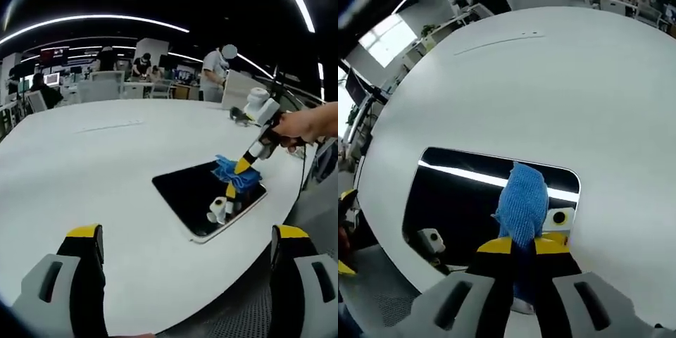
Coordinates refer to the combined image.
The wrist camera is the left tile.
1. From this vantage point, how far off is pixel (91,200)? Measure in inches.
9.7 inches.
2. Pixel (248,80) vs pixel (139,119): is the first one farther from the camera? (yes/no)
Yes.
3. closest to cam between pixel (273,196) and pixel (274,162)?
Pixel (273,196).
